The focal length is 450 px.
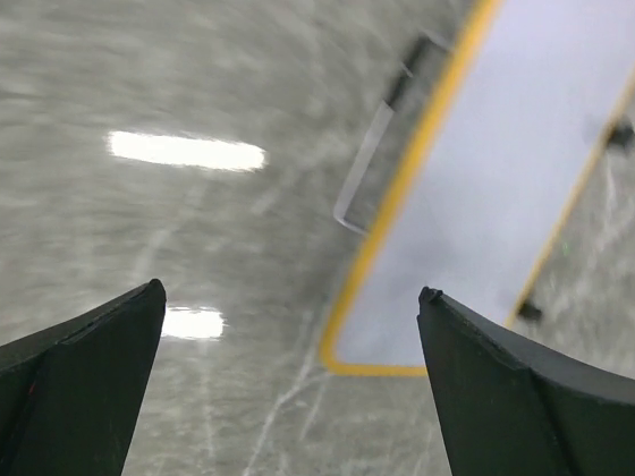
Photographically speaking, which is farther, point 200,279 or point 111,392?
point 200,279

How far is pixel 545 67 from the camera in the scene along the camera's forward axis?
0.34m

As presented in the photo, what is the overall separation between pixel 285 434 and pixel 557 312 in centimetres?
24.7

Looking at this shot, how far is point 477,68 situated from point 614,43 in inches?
4.56

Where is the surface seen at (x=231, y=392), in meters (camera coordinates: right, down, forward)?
(-0.067, 0.121, 0.343)

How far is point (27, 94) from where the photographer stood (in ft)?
0.97

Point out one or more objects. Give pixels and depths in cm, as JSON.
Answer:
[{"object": "board", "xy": [519, 155], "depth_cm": 34.8}]

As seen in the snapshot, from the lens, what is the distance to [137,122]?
0.31 meters

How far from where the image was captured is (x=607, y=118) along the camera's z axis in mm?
357

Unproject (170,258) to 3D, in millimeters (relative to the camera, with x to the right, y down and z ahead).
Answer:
(-108, 15, 324)

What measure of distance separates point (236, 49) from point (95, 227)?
161 mm

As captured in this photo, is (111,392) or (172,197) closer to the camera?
(111,392)

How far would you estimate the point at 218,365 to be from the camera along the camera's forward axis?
33.9 cm

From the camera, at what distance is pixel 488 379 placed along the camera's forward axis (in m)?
0.09

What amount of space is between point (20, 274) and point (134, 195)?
3.91 inches

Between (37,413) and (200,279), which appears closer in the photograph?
(37,413)

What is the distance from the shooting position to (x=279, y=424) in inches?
13.84

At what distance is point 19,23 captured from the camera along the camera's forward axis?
0.952 feet
